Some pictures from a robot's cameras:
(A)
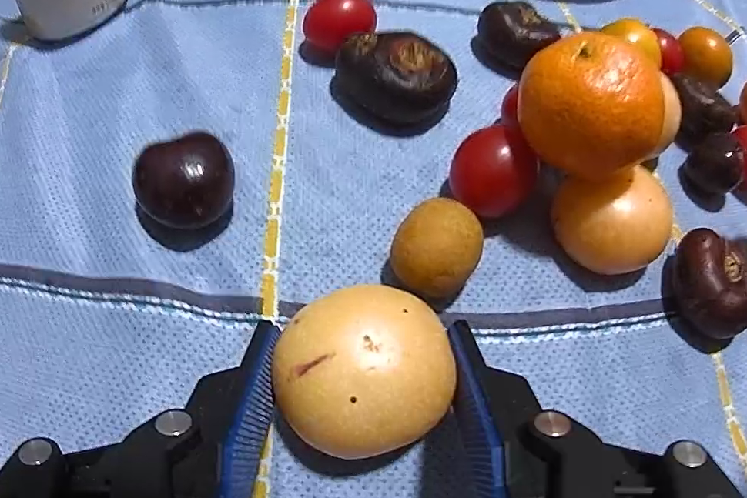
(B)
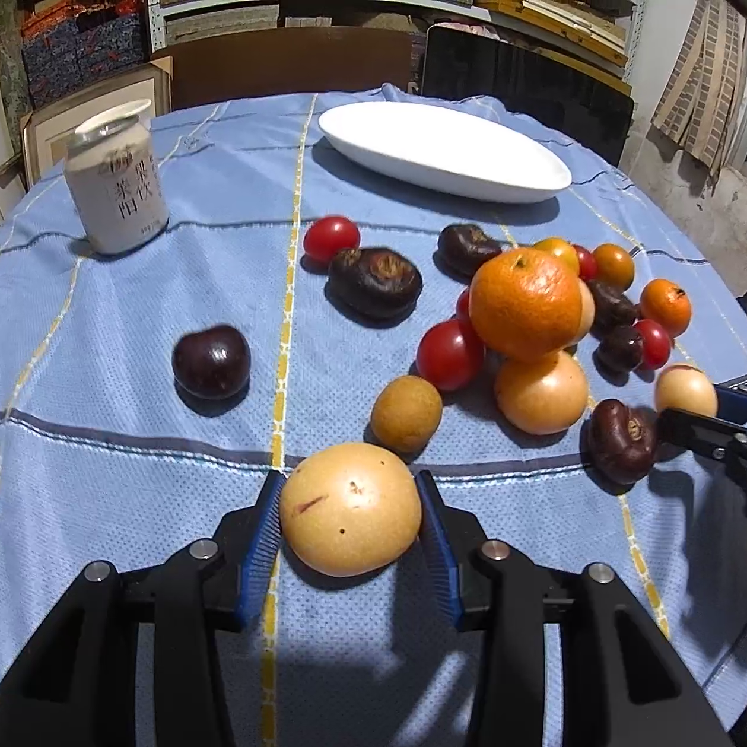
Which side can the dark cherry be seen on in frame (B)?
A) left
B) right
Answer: A
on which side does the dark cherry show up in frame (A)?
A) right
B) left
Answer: B
